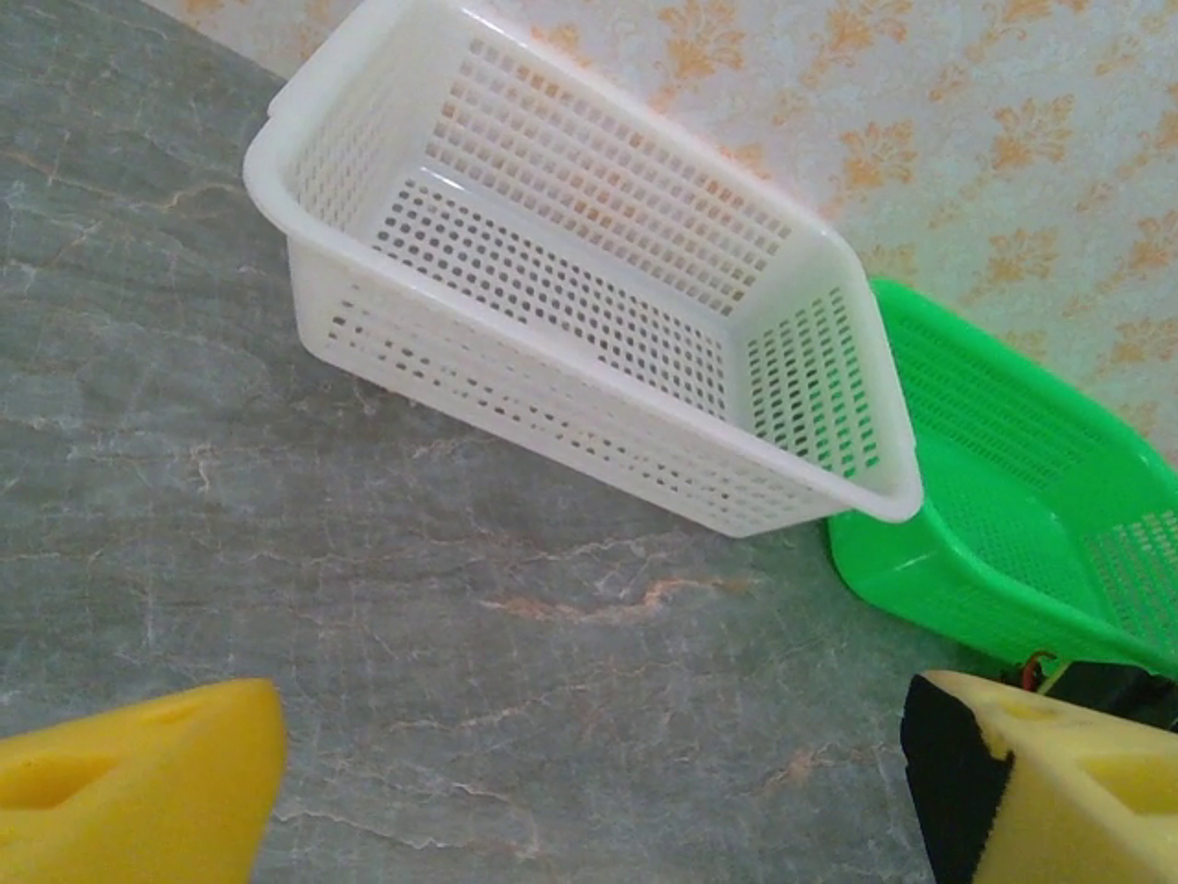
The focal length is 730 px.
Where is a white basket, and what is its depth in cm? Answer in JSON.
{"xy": [551, 350], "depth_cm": 28.9}
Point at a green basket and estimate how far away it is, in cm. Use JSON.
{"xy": [1033, 536], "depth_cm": 62.6}
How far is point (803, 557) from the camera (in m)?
0.463
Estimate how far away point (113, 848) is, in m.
0.065
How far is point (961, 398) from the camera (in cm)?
59.8
